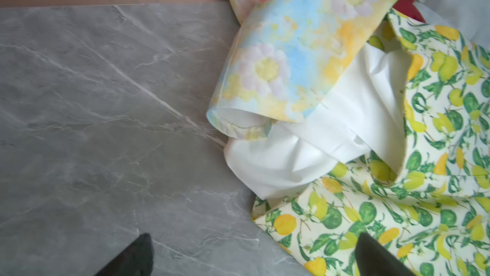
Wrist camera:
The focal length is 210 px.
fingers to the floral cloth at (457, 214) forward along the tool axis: 10.2 centimetres
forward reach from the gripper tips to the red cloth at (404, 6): 21.2 centimetres
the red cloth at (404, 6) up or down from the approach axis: up
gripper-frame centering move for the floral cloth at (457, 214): right by 22.9 centimetres, down by 9.8 centimetres
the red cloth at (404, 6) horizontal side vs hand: right
